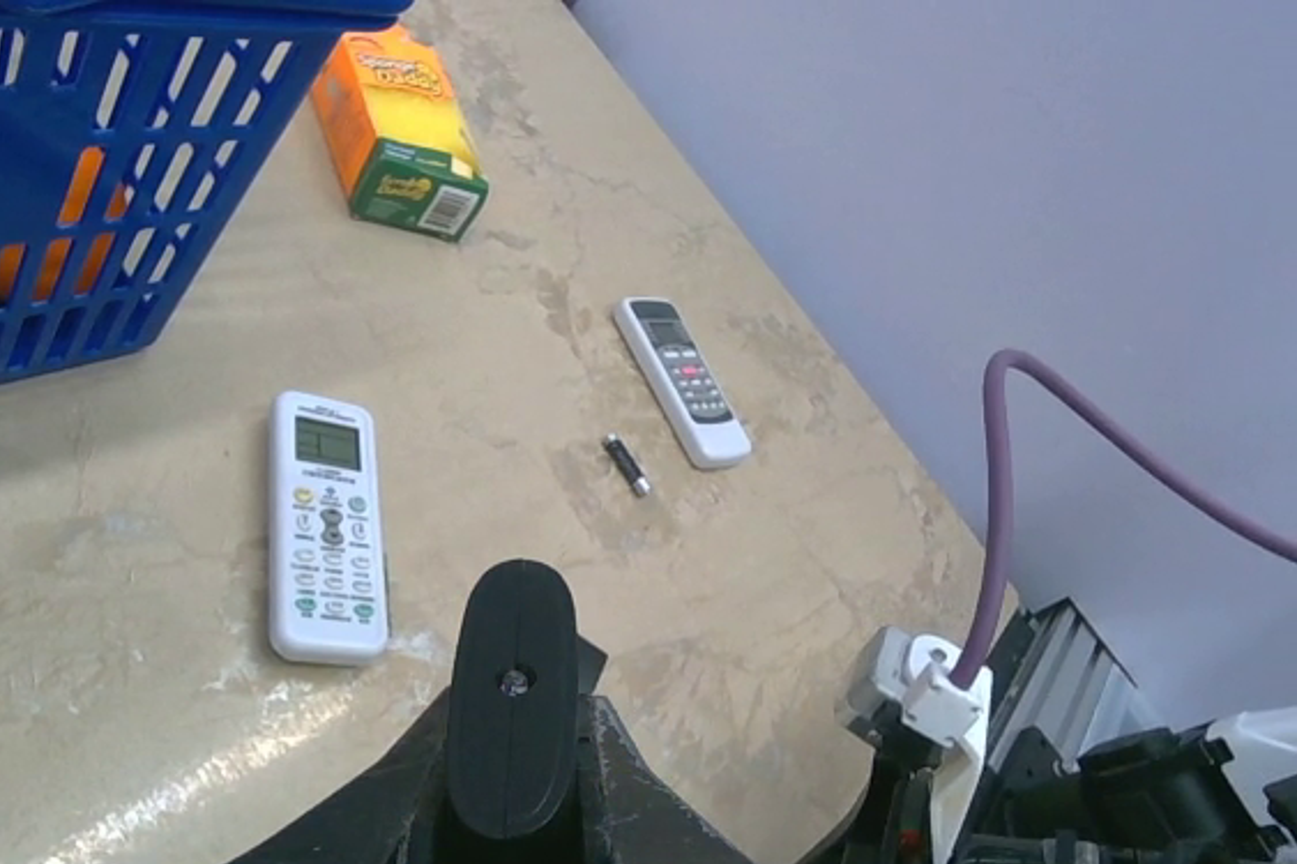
Is the white grey-buttoned remote @ (328, 593) more than 3 cm wide, edge to edge?
A: Yes B: No
A: Yes
